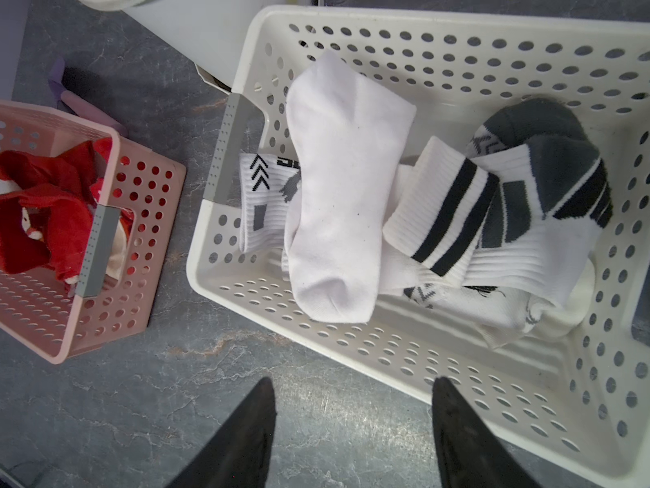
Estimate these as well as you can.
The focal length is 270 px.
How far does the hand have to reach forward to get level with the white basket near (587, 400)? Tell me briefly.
Around 0.049m forward.

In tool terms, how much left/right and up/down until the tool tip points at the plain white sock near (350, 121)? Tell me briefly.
Translate 0.002m left and 0.070m up.

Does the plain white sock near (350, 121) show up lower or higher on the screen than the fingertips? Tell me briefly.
The plain white sock near (350, 121) is higher in the photo.

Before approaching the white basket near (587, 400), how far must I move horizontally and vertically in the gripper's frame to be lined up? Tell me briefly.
Shift 0.146m right and 0.071m down.

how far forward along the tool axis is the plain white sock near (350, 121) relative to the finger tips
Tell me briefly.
Still 0.142m.

